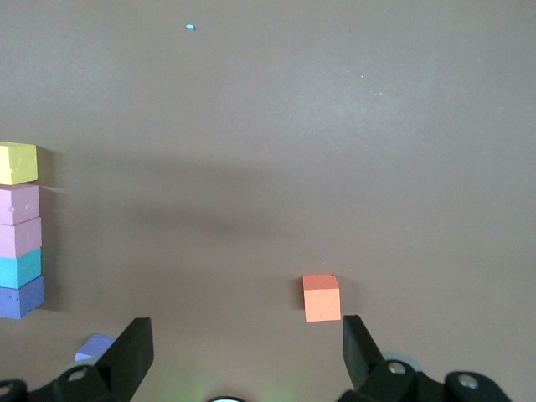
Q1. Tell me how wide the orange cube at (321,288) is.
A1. About 0.060m

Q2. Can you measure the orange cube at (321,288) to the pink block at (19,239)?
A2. About 0.532m

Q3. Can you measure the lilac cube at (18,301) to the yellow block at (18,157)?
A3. About 0.262m

